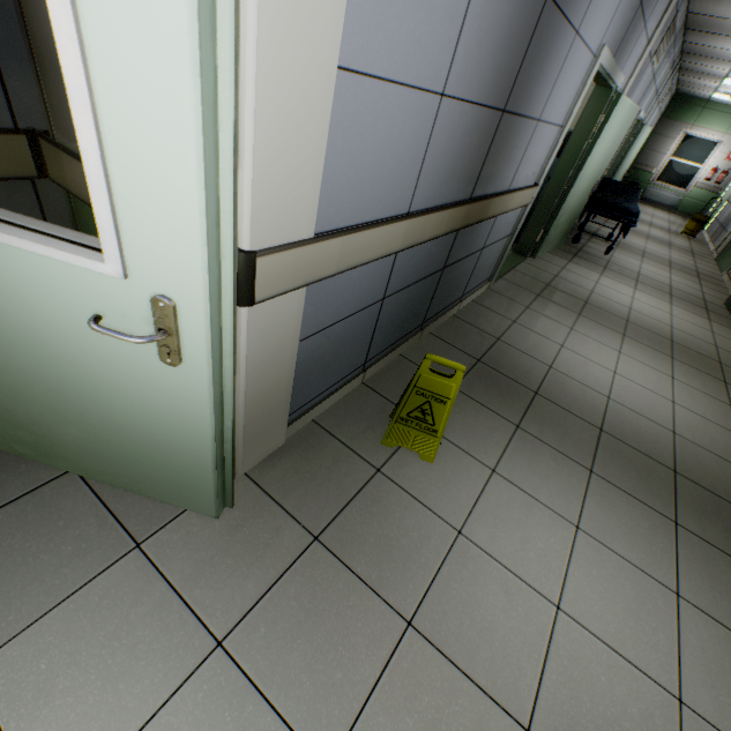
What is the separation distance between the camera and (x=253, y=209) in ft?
3.37

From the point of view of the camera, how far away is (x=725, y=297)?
20.8ft

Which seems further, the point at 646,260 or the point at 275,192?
the point at 646,260

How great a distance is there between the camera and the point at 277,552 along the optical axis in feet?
5.12

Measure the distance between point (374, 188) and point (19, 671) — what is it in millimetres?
2019

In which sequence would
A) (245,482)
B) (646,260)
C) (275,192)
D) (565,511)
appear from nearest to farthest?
(275,192) < (245,482) < (565,511) < (646,260)

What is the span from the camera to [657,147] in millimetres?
13369

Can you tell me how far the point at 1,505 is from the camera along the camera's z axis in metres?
1.46

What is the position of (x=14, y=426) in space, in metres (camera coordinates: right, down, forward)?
(-1.39, 0.24, 1.46)

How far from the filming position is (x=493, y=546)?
71.1 inches

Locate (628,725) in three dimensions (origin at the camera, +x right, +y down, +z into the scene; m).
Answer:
(0.97, 1.33, 1.37)

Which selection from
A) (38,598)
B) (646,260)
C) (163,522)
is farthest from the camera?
(646,260)

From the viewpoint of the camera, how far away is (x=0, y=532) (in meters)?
1.39

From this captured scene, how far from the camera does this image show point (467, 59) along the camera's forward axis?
5.07ft

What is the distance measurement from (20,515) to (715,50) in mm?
11445

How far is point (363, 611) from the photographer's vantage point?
1.46 metres

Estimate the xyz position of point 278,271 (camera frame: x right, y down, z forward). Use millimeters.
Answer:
(-286, -308, 1216)

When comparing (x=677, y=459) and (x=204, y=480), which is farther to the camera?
(x=677, y=459)

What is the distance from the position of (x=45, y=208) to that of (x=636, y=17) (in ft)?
16.4

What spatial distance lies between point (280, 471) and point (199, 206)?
139cm

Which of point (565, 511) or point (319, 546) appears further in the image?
point (565, 511)

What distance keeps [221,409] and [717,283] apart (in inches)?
366

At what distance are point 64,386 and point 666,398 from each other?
4.20 m
